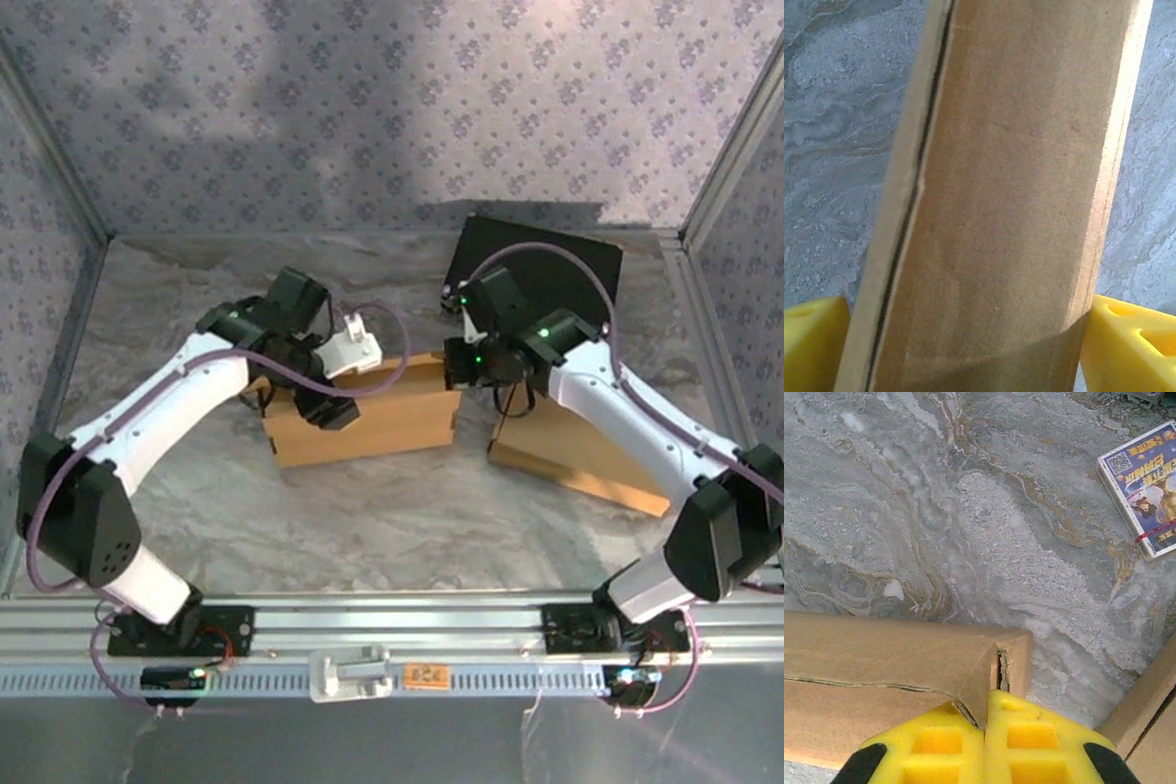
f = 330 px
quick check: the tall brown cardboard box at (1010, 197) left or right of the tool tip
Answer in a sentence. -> To reach the tall brown cardboard box at (1010, 197), the hand has to go right.
